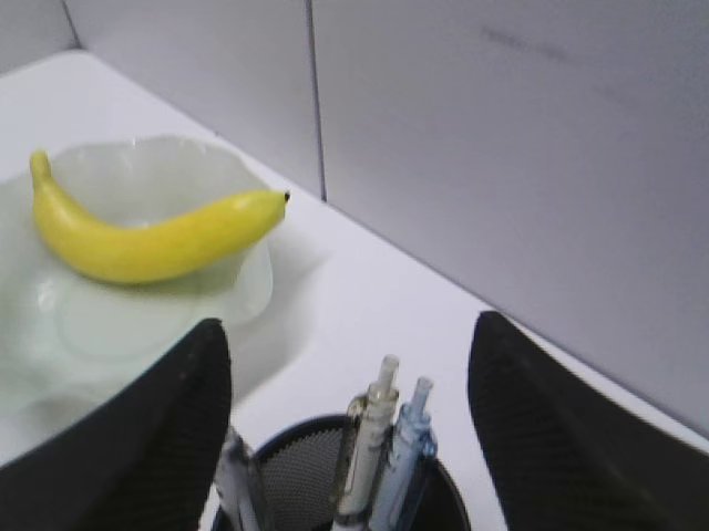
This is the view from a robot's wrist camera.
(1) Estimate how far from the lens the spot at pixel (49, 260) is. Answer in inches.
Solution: 15.3
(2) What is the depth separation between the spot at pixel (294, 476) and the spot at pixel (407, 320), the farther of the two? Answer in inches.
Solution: 5.8
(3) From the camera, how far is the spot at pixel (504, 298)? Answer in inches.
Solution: 13.8
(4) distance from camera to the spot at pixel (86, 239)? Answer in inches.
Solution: 14.3
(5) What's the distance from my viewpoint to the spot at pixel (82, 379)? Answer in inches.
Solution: 13.0
